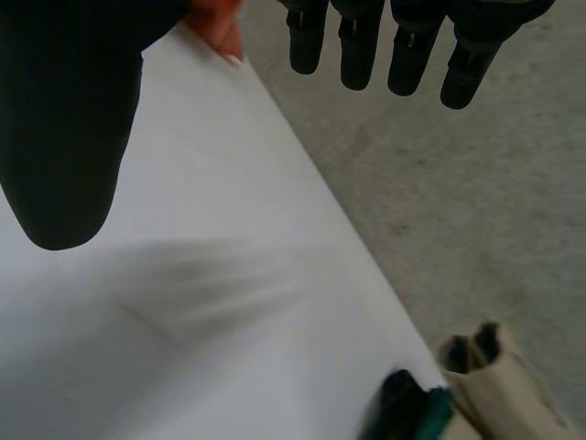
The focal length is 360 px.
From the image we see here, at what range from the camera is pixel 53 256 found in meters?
0.20

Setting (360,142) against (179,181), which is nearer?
(179,181)

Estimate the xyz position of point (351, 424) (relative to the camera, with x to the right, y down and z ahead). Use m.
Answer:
(0.054, 0.185, 0.318)

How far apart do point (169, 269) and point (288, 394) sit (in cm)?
13.5

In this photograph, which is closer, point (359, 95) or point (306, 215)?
point (306, 215)

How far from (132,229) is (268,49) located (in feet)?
2.16

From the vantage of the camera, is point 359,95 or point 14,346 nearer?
point 14,346

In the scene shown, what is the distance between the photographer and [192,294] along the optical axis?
268 mm

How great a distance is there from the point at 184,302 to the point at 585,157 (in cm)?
58.7

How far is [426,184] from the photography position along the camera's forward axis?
2.061 feet

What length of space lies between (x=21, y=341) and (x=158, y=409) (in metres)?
0.08

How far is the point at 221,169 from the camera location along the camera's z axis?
40.8cm

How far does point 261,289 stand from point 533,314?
1.506ft

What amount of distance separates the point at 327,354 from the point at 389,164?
409 mm

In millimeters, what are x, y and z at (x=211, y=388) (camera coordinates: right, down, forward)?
(-51, 110, 232)

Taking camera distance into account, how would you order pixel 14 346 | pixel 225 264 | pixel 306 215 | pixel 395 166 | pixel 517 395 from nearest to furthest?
pixel 14 346 < pixel 517 395 < pixel 225 264 < pixel 306 215 < pixel 395 166

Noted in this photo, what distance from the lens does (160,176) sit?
0.32m

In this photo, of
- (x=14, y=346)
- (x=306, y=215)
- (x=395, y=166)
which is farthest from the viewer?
(x=395, y=166)

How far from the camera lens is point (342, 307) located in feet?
1.45

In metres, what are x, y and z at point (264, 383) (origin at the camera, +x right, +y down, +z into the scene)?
(-0.019, 0.125, 0.269)

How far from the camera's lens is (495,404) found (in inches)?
8.74

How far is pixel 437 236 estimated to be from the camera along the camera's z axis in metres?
0.62

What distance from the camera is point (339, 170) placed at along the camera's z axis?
0.71m
